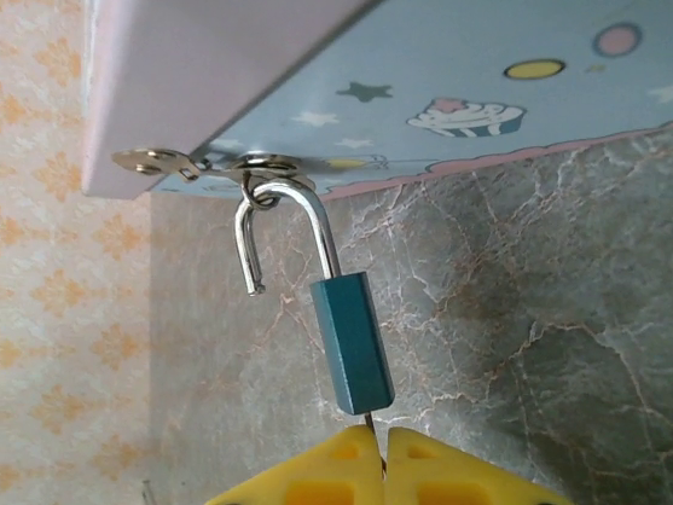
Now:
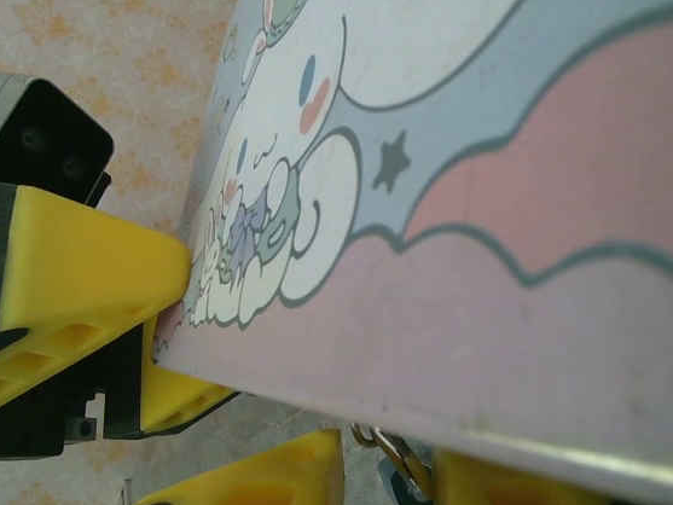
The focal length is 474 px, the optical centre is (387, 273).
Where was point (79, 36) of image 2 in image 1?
out of view
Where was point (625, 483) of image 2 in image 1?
moved
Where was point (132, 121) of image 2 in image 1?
[52, 120]
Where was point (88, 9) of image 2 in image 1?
out of view
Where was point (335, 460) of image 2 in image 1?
on the gripper
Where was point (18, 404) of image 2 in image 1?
out of view
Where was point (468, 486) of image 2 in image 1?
on the gripper
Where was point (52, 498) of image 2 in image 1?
out of view
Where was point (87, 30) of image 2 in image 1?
out of view
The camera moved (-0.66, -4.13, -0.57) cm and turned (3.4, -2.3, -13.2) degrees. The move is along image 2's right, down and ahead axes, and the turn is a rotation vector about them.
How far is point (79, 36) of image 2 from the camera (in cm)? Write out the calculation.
In image 1: out of view, so can't triangulate
Depth by eye ≈ 57.2 cm
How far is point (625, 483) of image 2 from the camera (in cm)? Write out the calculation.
In image 1: it moved, so can't triangulate
Depth by eye ≈ 3.1 cm
